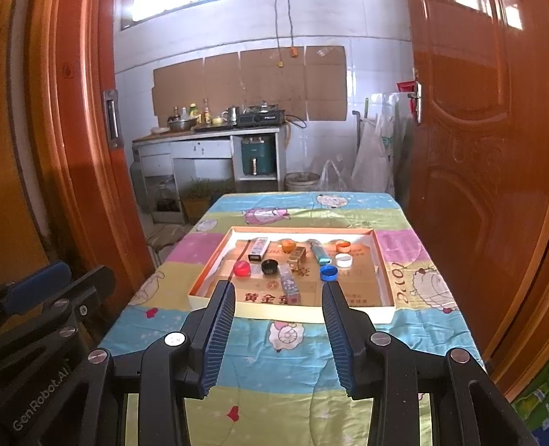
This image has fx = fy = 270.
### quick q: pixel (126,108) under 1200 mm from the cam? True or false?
false

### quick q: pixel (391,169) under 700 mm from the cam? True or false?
false

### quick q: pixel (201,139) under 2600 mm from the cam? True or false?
true

